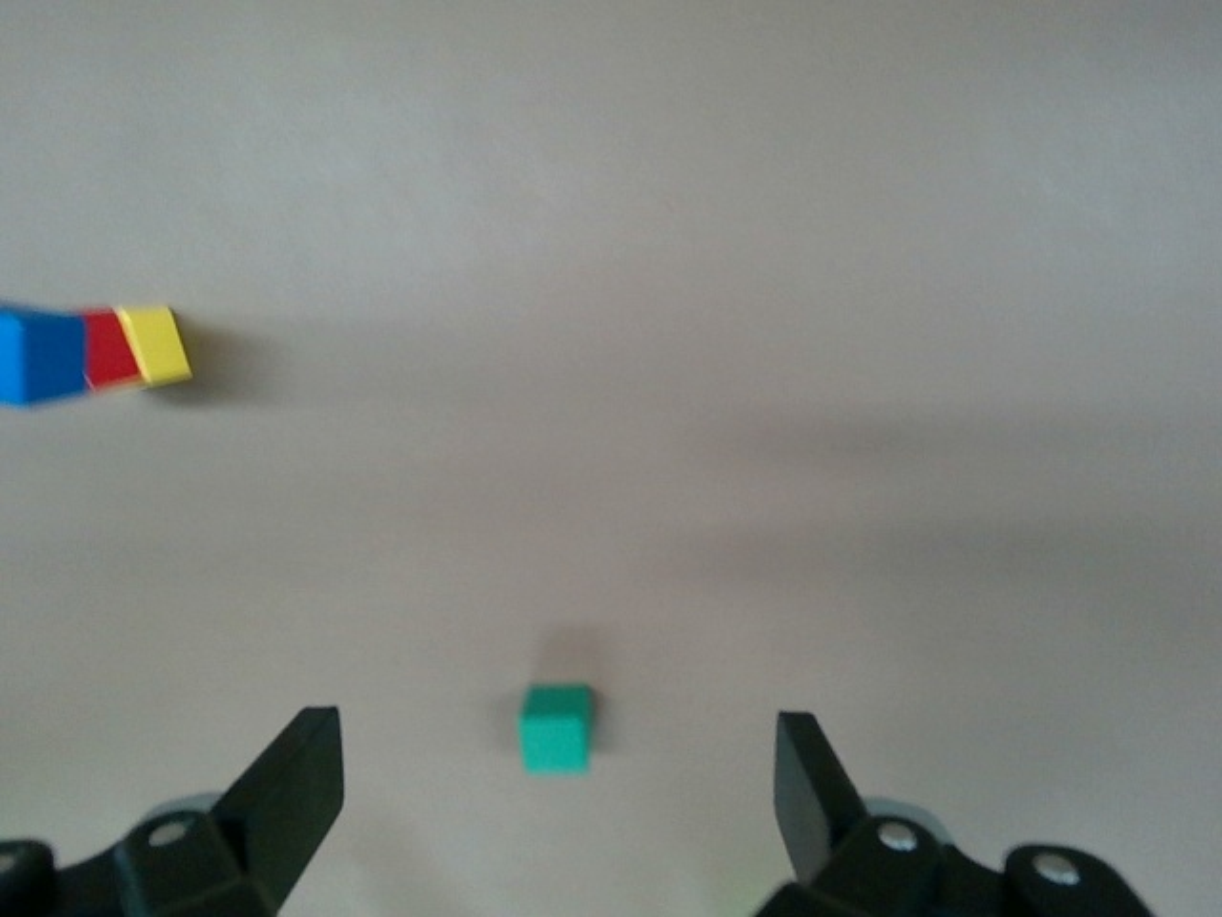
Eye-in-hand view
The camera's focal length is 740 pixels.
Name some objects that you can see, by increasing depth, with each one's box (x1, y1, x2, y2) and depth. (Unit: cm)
- blue cube: [0, 302, 86, 407]; 41.4 cm
- red cube: [80, 308, 141, 390]; 47.4 cm
- yellow cube: [115, 306, 193, 386]; 51.4 cm
- teal cube: [519, 684, 594, 776]; 55.6 cm

